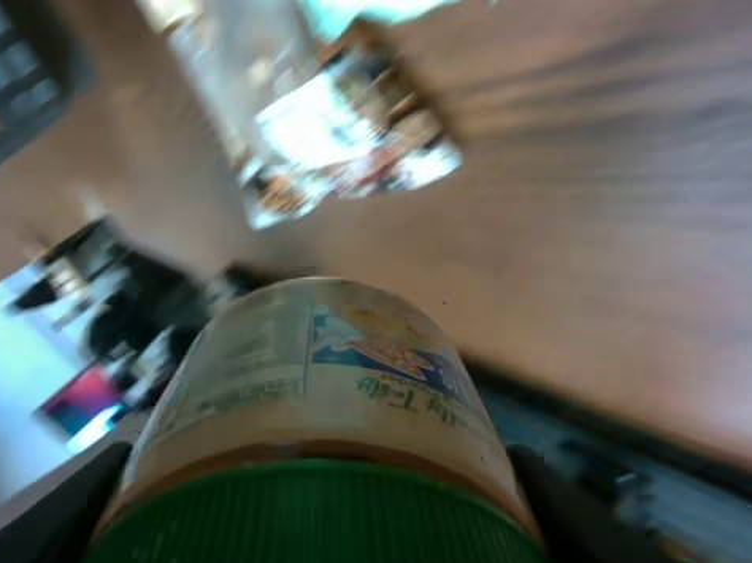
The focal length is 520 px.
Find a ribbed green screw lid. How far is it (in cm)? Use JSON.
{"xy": [297, 514], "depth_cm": 5.8}
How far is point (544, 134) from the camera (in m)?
0.193
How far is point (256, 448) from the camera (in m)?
0.067
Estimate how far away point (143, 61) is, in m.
0.381
